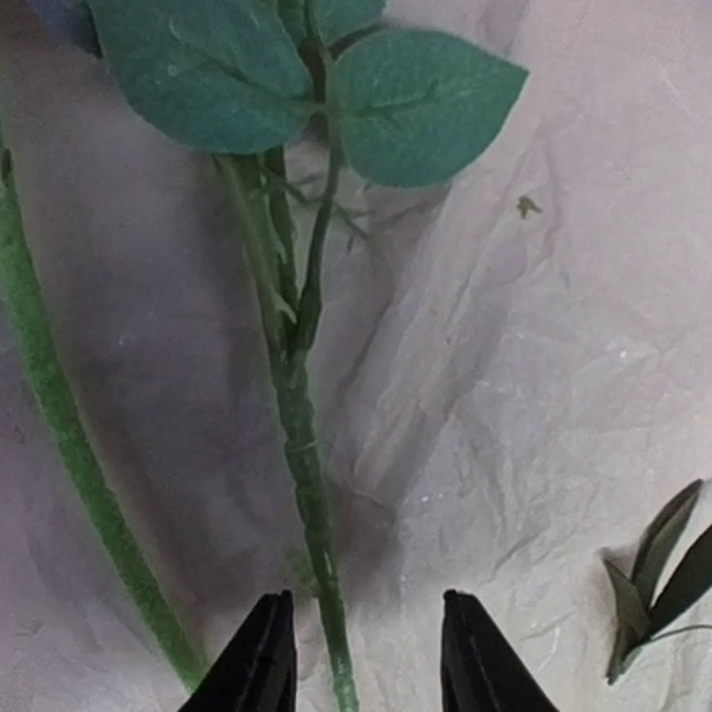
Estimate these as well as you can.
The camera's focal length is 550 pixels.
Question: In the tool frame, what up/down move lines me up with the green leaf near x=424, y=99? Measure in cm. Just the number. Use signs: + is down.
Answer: -8.6

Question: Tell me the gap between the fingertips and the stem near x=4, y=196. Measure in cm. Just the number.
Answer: 10.7

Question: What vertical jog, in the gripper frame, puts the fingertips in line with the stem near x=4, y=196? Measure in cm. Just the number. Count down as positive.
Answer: -7.4

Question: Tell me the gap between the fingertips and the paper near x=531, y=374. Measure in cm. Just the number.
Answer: 6.1

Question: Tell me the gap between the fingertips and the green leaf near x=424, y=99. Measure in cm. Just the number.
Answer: 9.9

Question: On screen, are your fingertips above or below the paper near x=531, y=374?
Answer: below

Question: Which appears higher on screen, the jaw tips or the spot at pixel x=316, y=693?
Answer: the jaw tips

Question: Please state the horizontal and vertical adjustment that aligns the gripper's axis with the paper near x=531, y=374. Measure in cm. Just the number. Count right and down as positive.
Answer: 3.5, -3.0

